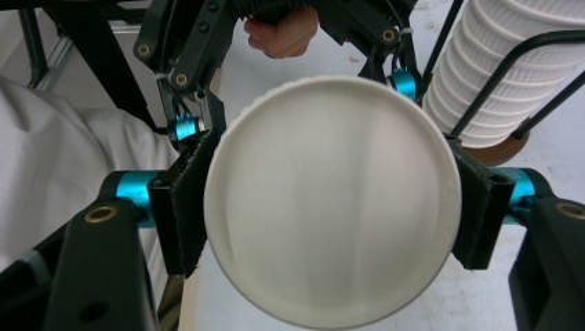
Is it pixel (501, 73) or pixel (250, 152) that's closer to the camera? -> Pixel (250, 152) is closer.
What depth would a depth sensor at the camera report for the cup @ (331, 200)? A rough figure will do. -> The depth is 3 inches.
I'm wondering how far the cup @ (331, 200) is from pixel (250, 152). A rough figure will do. -> Estimated: 1 inch.
Give me the range from the camera to pixel (531, 218). A rough figure will do. -> Around 3 inches.
pixel (359, 225) vs pixel (549, 40), which is further away -> Pixel (549, 40), by depth.
how far past pixel (298, 124) is pixel (483, 26), depth-wise
A rough figure will do. -> Pixel (483, 26) is 4 inches farther back.
Estimate the real-world distance between pixel (483, 26) and pixel (298, 124). A rough figure will do. -> The distance is about 7 inches.
Find the distance between pixel (501, 73) and pixel (531, 218). A rough figure will do. -> Just about 6 inches.
